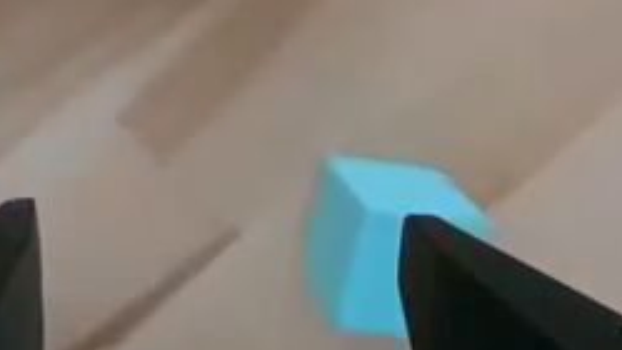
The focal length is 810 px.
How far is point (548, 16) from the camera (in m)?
0.198
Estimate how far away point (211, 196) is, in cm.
20.2
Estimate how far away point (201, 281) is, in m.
0.210
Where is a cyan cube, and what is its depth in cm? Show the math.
Pixel: (375, 193)
Edges: (384, 334), (408, 166)
Apparent span = √((408 - 384)² + (334 - 166)²) = 170 px
Physical span ≈ 4.1 cm
Distance = focal length · physical span / apparent span = 810 · 4.1 / 170 = 19.5 cm
